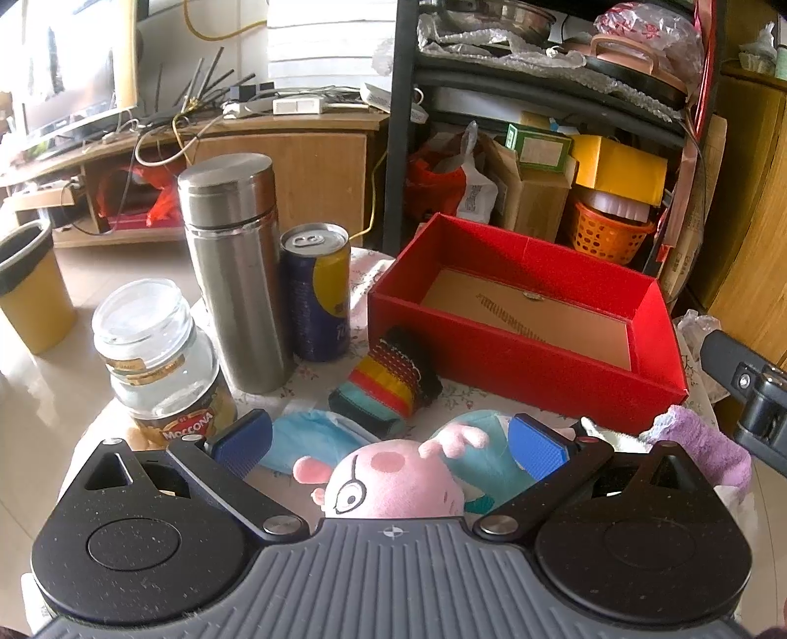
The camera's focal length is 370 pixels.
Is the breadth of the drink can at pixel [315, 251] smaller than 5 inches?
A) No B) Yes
B
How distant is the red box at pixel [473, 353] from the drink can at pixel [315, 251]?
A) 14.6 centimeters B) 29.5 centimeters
A
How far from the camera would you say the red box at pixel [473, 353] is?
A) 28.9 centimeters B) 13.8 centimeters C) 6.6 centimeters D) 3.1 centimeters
A
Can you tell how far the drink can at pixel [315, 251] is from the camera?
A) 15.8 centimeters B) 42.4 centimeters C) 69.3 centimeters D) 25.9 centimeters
D
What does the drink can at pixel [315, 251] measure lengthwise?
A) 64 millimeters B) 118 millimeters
B
